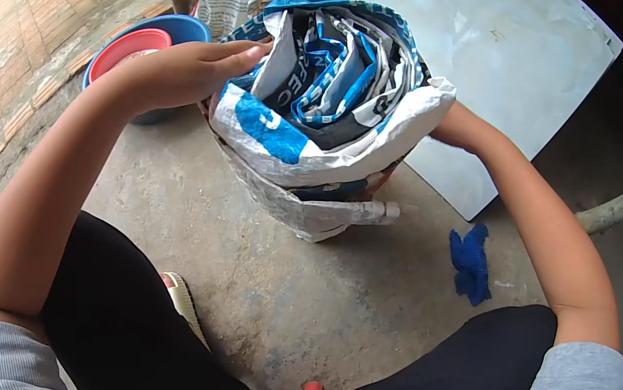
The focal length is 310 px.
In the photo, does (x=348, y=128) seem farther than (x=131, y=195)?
No

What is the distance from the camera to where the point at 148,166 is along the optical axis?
0.743 metres

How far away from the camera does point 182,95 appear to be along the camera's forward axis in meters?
0.237

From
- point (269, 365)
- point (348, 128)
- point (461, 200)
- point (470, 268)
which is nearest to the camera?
point (348, 128)

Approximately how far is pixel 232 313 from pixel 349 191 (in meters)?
0.498

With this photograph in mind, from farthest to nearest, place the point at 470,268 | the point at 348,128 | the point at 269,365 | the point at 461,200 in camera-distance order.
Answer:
the point at 461,200 → the point at 470,268 → the point at 269,365 → the point at 348,128

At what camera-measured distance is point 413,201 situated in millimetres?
735

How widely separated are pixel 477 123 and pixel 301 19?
224mm

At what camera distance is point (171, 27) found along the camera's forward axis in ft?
2.594

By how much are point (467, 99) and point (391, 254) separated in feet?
1.310

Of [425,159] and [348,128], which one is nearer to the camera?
[348,128]

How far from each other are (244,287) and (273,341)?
13.7cm

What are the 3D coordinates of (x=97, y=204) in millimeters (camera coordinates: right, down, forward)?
(-580, 7, 691)

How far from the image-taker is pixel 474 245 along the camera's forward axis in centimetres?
68.5

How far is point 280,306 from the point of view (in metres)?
0.642

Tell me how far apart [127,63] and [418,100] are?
203mm

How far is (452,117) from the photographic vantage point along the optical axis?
33.3 centimetres

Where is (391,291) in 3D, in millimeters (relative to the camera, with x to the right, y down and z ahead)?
(185, 216, 664)

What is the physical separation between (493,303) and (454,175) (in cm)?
34.4

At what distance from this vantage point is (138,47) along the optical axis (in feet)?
2.392

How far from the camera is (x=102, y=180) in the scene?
0.712 metres

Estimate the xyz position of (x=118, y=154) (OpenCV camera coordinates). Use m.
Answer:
(-0.544, -0.133, 0.750)

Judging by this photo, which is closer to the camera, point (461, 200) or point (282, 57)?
point (282, 57)
